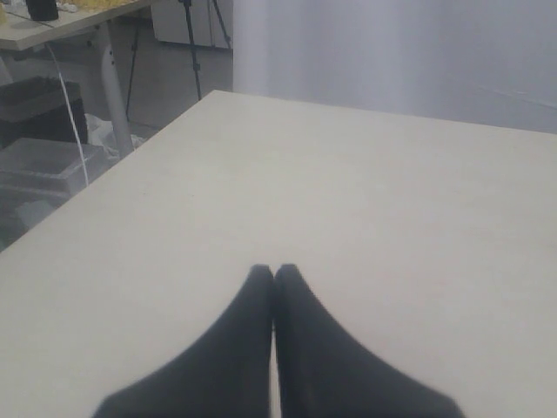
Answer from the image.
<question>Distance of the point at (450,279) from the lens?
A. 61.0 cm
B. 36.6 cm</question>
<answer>B. 36.6 cm</answer>
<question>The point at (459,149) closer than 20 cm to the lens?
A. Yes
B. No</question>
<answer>B. No</answer>
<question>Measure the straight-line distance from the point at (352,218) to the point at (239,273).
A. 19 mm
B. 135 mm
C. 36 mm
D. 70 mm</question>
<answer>B. 135 mm</answer>
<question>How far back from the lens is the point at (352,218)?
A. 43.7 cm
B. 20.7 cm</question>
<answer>A. 43.7 cm</answer>
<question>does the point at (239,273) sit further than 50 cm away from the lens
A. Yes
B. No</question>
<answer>B. No</answer>
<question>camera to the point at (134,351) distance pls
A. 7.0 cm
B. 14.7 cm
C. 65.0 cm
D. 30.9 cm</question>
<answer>D. 30.9 cm</answer>
